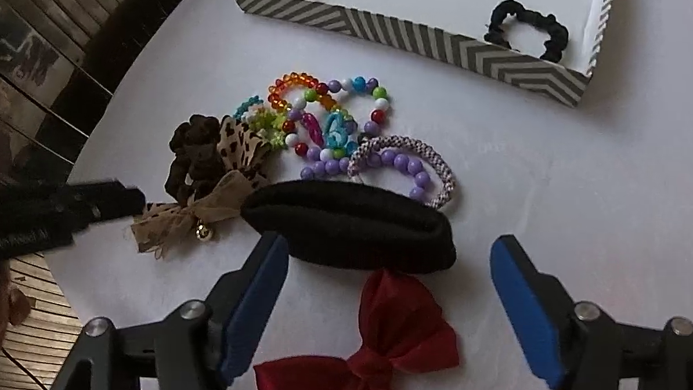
Reading the image from its left edge, does the red bow located at [407, 334] come later than the leopard-print bow located at [165, 224]?
A) yes
B) no
A

To line the black padded hair clip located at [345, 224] up vertically with the leopard-print bow located at [165, 224] in the picture, must the black padded hair clip slide to the right?
A) yes
B) no
B

Would panning the wrist camera slightly right bring the striped tray located at [562, 83] nearer the image centre?
A) no
B) yes
B

